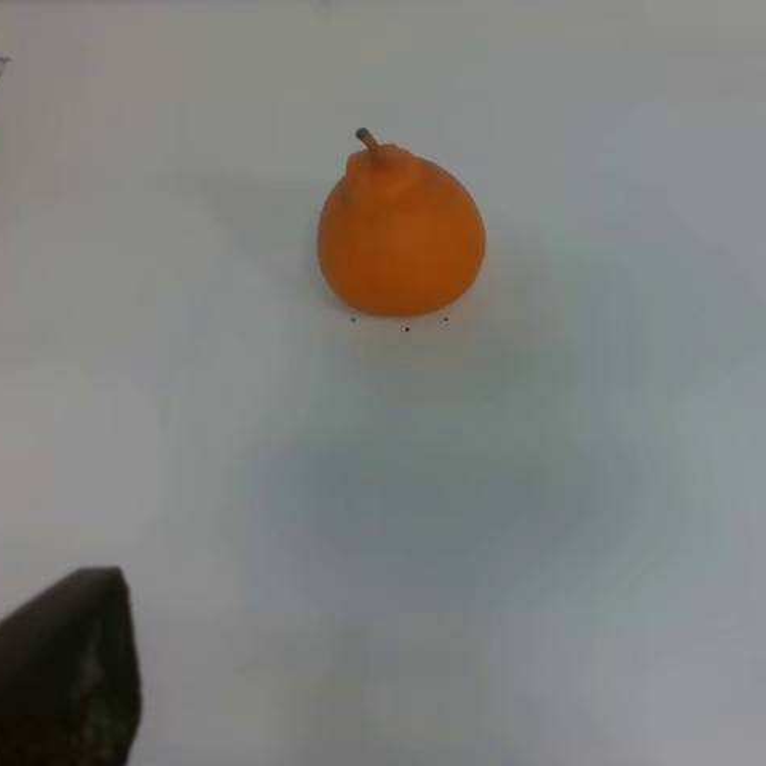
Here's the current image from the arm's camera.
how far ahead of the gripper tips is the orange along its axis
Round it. About 35 cm.
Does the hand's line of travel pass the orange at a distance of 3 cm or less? No.
